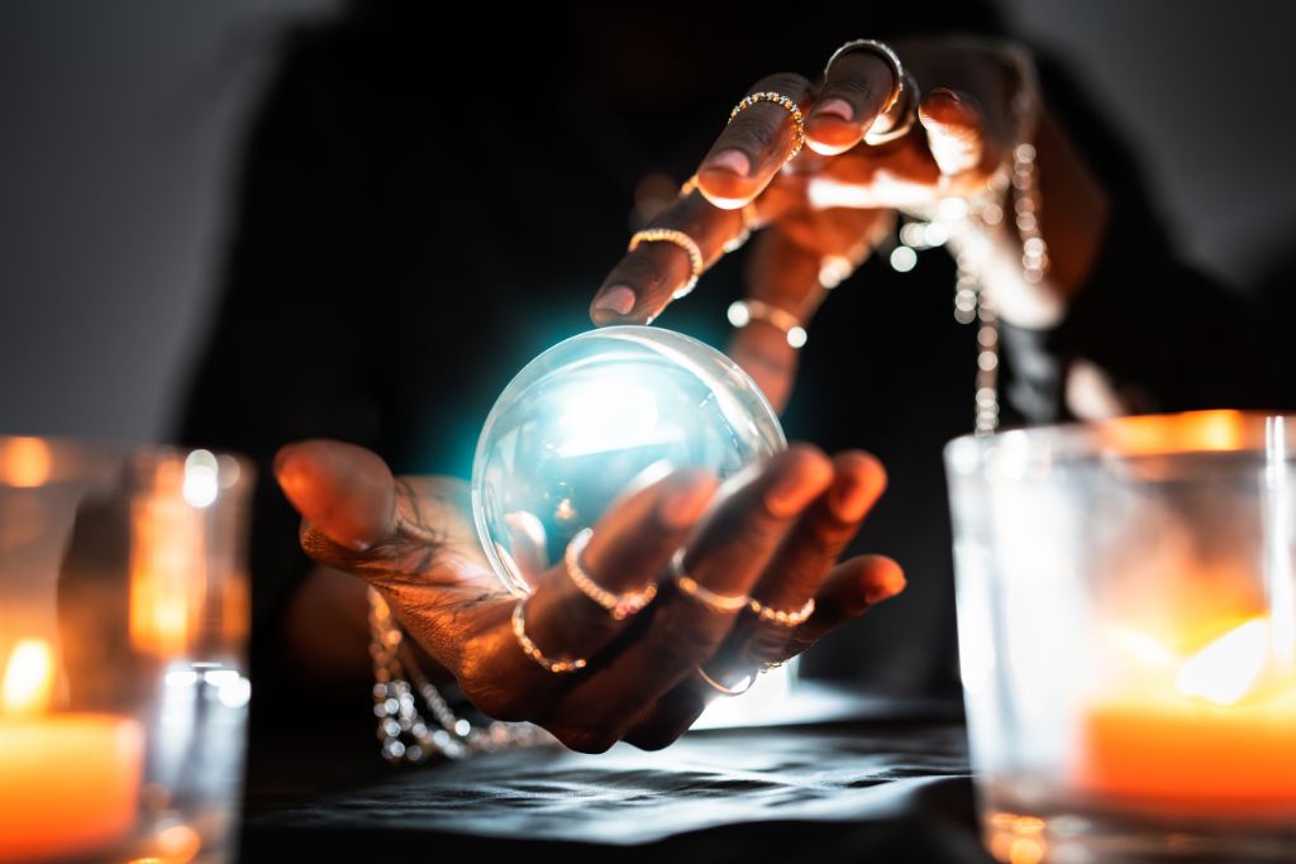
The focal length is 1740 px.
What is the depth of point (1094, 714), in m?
0.34
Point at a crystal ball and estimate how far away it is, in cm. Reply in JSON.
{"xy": [604, 438], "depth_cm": 42.4}
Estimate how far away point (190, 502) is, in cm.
35.8
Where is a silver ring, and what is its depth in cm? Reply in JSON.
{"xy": [596, 591], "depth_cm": 40.4}
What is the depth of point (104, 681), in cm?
35.1
